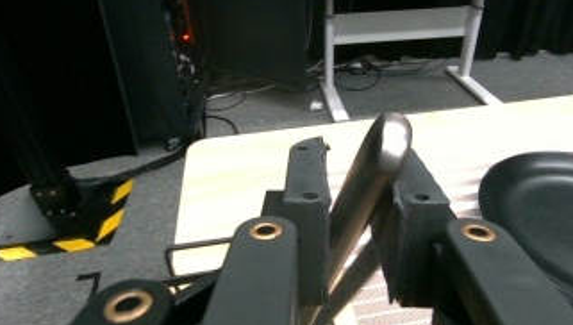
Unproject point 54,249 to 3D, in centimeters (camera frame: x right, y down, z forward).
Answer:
(-69.5, 25.9, 121.5)

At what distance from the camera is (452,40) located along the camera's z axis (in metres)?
2.14

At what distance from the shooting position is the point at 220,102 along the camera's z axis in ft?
6.33

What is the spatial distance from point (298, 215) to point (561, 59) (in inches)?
106.12

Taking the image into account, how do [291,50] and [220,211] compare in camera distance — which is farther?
[291,50]

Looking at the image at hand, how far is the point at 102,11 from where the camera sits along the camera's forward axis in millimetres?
1109

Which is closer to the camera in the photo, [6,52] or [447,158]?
[447,158]

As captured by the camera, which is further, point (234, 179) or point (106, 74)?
point (106, 74)

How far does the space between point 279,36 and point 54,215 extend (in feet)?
3.48

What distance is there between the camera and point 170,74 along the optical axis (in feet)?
4.56

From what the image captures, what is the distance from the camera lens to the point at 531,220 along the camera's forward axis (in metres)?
0.36

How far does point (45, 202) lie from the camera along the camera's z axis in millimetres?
1255

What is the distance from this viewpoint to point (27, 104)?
1.10 meters

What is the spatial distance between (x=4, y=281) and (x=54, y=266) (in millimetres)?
126

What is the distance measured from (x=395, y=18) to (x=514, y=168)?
1.55 metres

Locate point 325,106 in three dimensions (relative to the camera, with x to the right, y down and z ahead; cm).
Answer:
(19.0, -26.9, 183.8)

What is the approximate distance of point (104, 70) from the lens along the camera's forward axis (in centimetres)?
120.2
